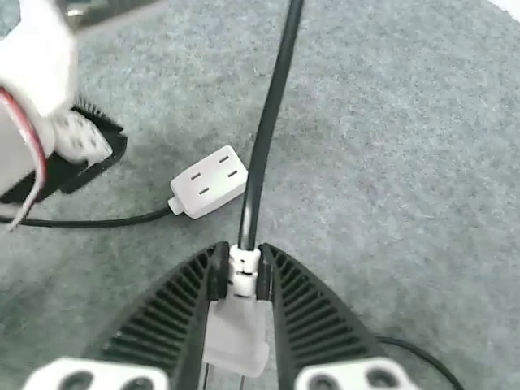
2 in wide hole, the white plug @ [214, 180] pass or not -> Yes
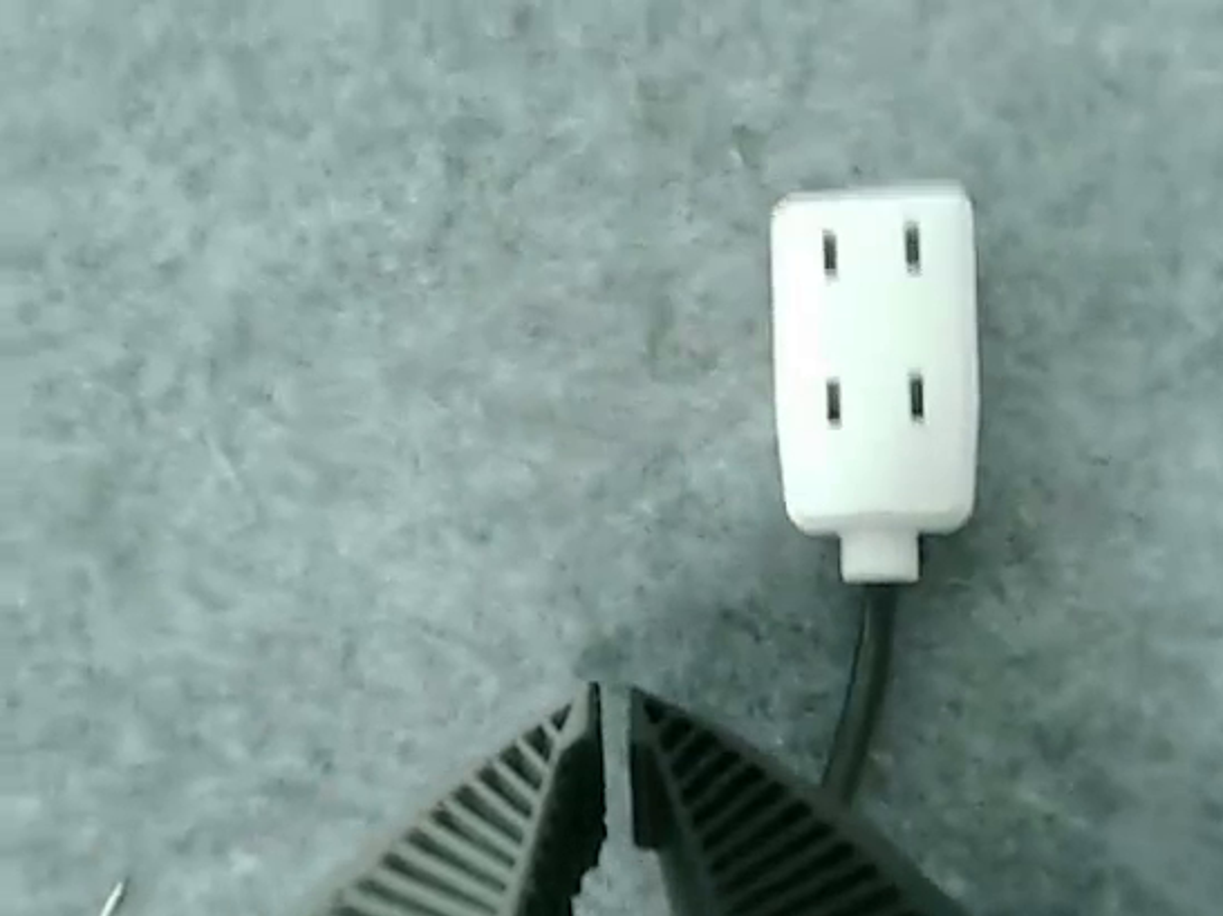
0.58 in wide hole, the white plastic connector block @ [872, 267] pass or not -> No
